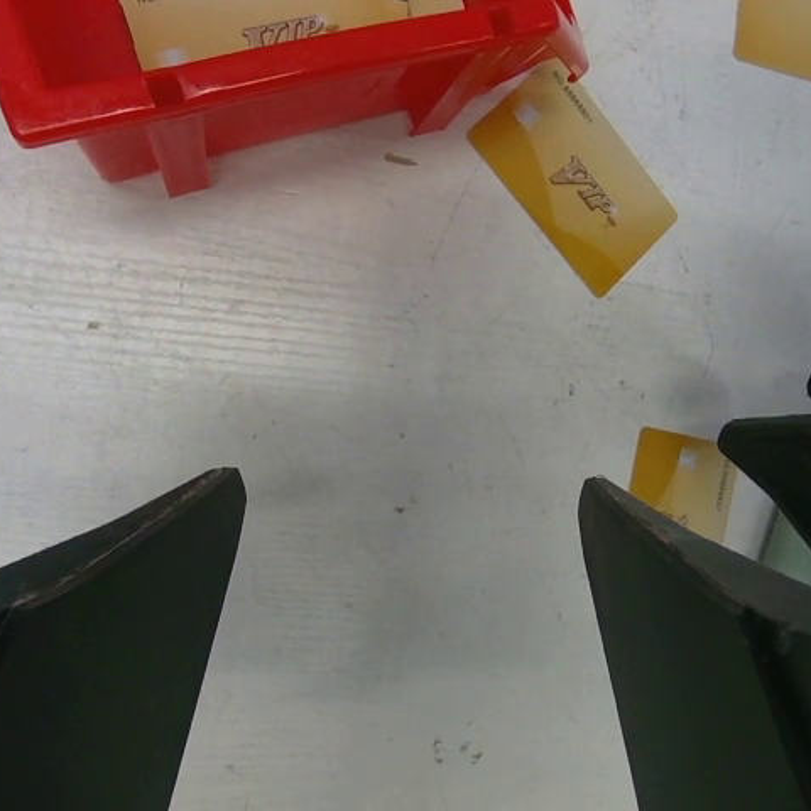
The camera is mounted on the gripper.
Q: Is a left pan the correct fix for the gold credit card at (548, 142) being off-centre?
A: no
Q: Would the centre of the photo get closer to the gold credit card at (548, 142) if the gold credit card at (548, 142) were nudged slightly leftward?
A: yes
